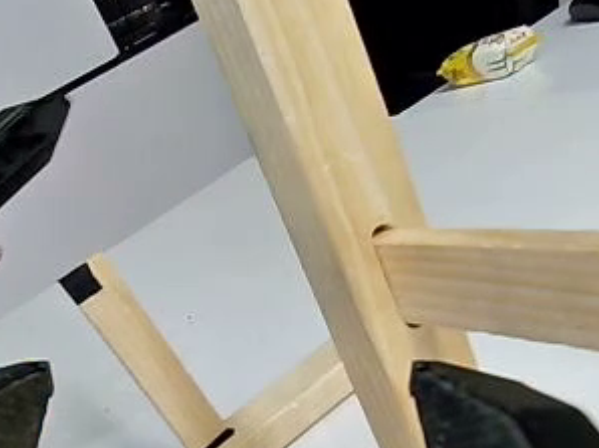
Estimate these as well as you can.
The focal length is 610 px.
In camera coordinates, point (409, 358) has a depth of 17.4 centimeters.
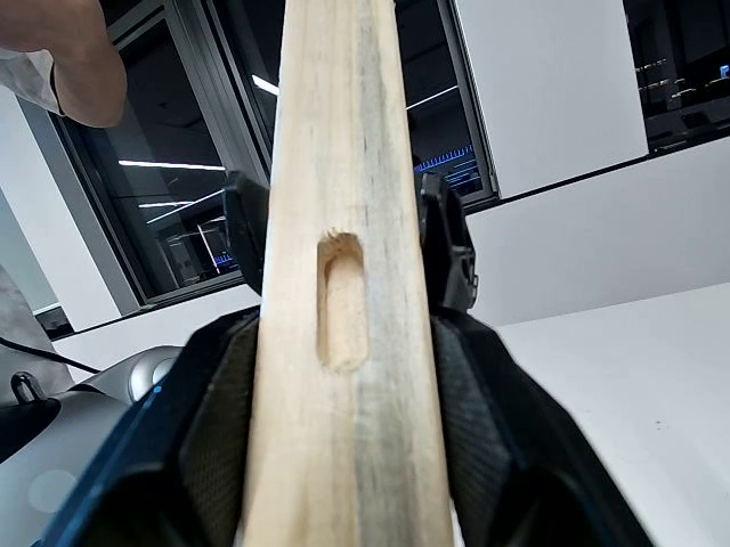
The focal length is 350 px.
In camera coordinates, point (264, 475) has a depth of 6.7 centimeters.
